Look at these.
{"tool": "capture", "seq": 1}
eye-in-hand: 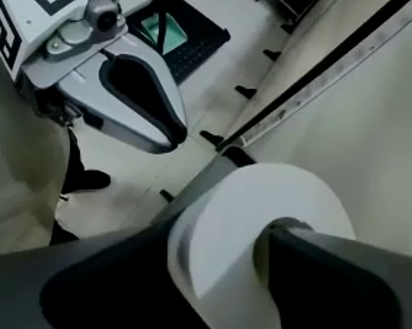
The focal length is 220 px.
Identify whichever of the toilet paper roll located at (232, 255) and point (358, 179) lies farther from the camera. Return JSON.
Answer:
{"value": "point (358, 179)"}
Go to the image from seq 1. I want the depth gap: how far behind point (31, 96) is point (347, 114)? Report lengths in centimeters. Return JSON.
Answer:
{"value_cm": 16.0}
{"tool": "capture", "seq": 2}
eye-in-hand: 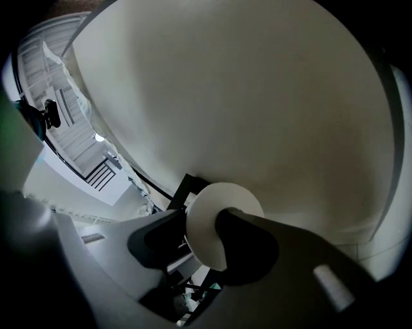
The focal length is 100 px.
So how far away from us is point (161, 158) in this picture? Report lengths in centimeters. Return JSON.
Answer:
{"value_cm": 19.6}
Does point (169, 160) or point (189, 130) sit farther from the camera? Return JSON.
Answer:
{"value": "point (169, 160)"}
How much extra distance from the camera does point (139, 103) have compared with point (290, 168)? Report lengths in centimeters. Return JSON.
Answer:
{"value_cm": 2.4}
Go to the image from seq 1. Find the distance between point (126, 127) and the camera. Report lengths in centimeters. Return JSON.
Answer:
{"value_cm": 16.3}
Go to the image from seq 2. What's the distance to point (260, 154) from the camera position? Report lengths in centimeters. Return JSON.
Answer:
{"value_cm": 7.3}
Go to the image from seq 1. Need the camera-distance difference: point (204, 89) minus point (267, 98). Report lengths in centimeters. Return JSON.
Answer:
{"value_cm": 50.5}
